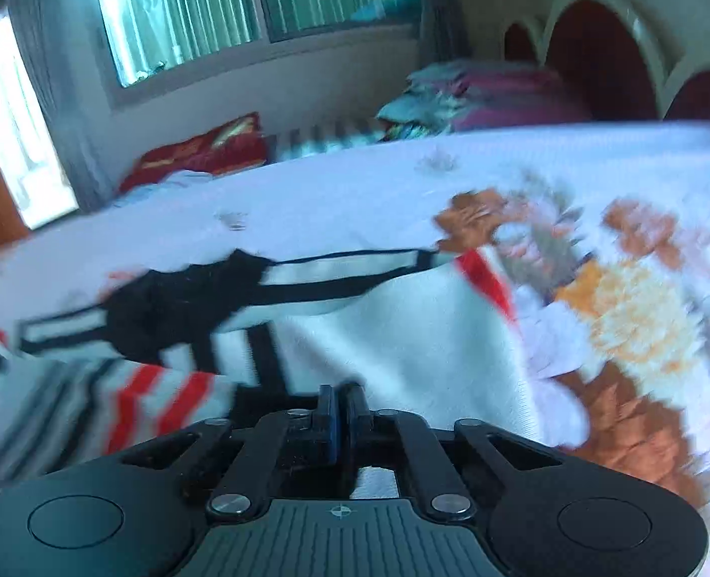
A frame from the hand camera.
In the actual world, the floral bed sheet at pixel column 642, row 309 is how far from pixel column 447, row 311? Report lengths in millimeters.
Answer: 145 mm
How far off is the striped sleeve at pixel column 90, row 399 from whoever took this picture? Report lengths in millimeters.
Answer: 185 mm
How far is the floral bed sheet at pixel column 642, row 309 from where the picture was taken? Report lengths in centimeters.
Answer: 20.1 cm
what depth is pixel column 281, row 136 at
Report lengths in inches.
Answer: 63.6 in
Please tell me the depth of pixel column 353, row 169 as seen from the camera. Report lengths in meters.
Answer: 0.415 m
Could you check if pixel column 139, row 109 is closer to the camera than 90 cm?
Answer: no
